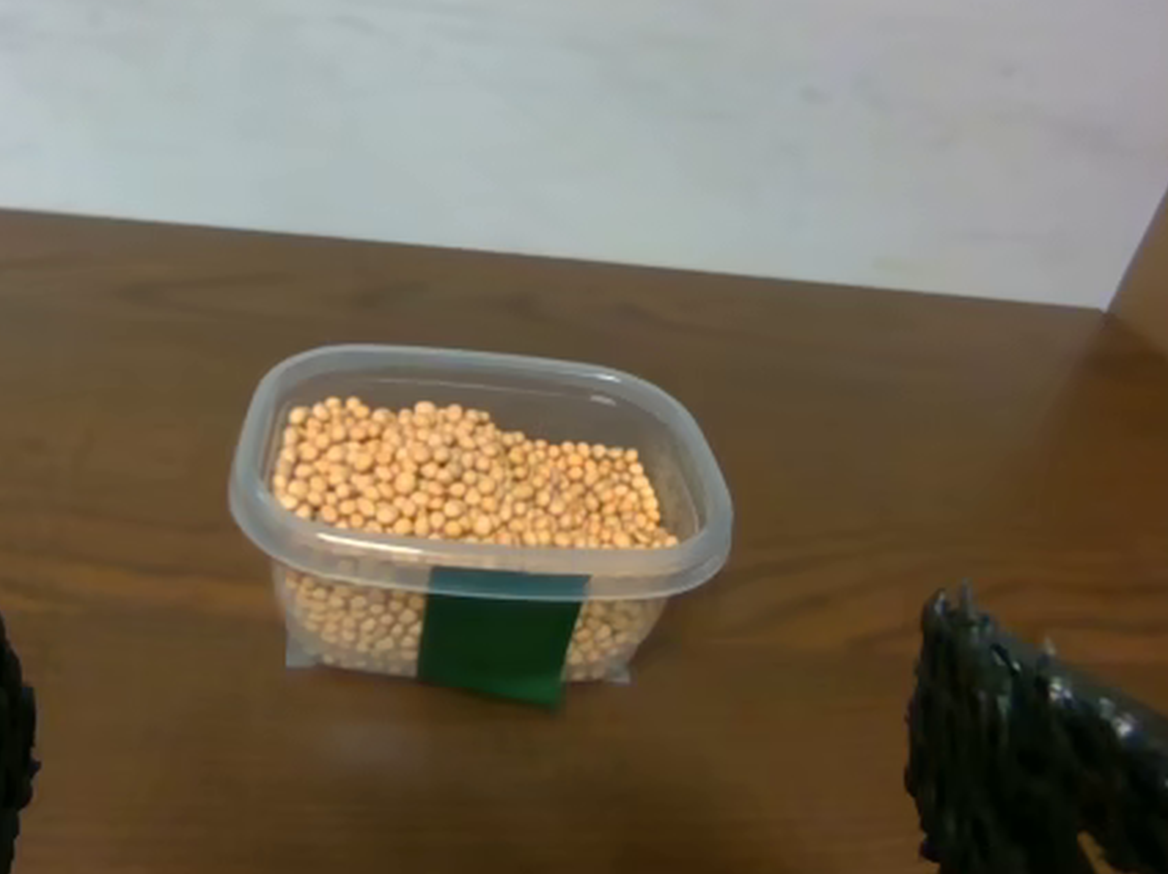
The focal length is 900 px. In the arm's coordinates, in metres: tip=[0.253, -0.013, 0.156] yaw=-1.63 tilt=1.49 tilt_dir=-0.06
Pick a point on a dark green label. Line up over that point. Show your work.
Dark green label: pixel (496, 639)
Going straight down, the gripper lands: below the picture
Error right in the picture ≈ 0.023 m
Error up in the picture ≈ 0.136 m
Picture right, in the arm's axes = (cos(yaw), sin(yaw)) = (cos(-1.63), sin(-1.63)) = (-0.059, -0.998)
Picture up, in the arm's axes = (-sin(yaw), cos(yaw)) = (0.998, -0.059)
Move = error right × picture right + error up × picture up = 0.023 × (-0.059, -0.998) + 0.136 × (0.998, -0.059) = (0.134, -0.031) m
Goal = tip + move = (0.253, -0.013) + (0.134, -0.031) = (0.387, -0.044) m
Length of the move = √(0.134² + (-0.031)²) = 0.138 m
Lined up already (within 0.02 m)? 0.138 ≥ 0.02, so no
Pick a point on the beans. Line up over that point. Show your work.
Beans: pixel (463, 479)
Going straight down, the gripper lands: below the picture
Error right in the picture ≈ 0.010 m
Error up in the picture ≈ 0.180 m
Picture right, in the arm's axes = (cos(yaw), sin(yaw)) = (cos(-1.63), sin(-1.63)) = (-0.059, -0.998)
Picture up, in the arm's axes = (-sin(yaw), cos(yaw)) = (0.998, -0.059)
Move = error right × picture right + error up × picture up = 0.010 × (-0.059, -0.998) + 0.180 × (0.998, -0.059) = (0.179, -0.021) m
Goal = tip + move = (0.253, -0.013) + (0.179, -0.021) = (0.432, -0.034) m
Length of the move = √(0.179² + (-0.021)²) = 0.180 m
Lined up already (within 0.02 m)? 0.180 ≥ 0.02, so no
